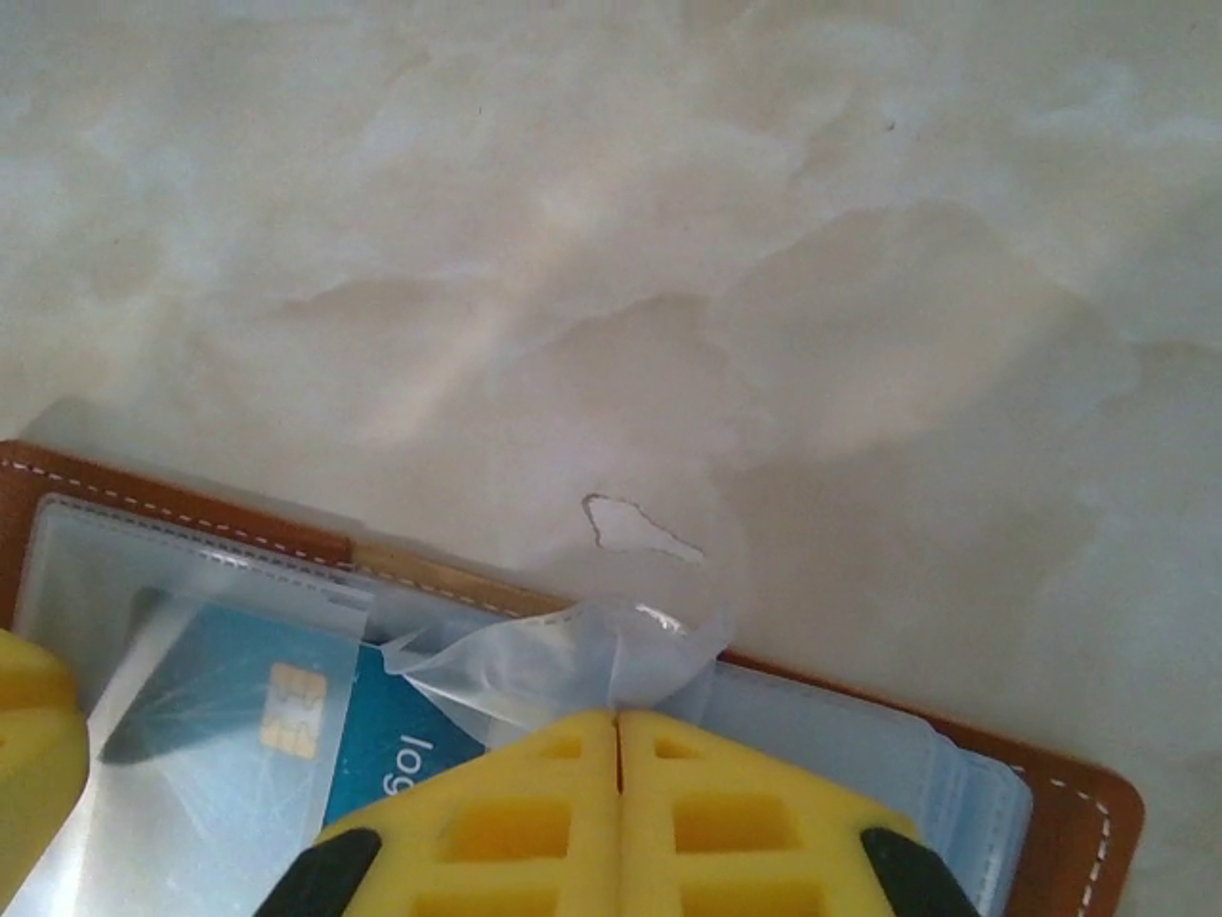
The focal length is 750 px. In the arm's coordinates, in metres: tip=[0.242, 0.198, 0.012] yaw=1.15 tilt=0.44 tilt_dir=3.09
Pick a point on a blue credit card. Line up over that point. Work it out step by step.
Blue credit card: pixel (401, 740)
Going straight down, the gripper lands at: (624, 730)
Error right in the image ≈ -0.026 m
Error up in the image ≈ 0.002 m
Image right, in the arm's axes = (cos(yaw), sin(yaw)) = (cos(1.15), sin(1.15)) = (0.408, 0.913)
Image up, in the arm's axes = (-sin(yaw), cos(yaw)) = (-0.913, 0.408)
Move = error right × image right + error up × image up = -0.026 × (0.408, 0.913) + 0.002 × (-0.913, 0.408) = (-0.012, -0.023) m
New position = tip + move = (0.242, 0.198) + (-0.012, -0.023) = (0.230, 0.175) m
Distance to move = √((-0.012)² + (-0.023)²) = 0.026 m
Lined up before the move (within 0.02 m)? 0.026 ≥ 0.02, so no
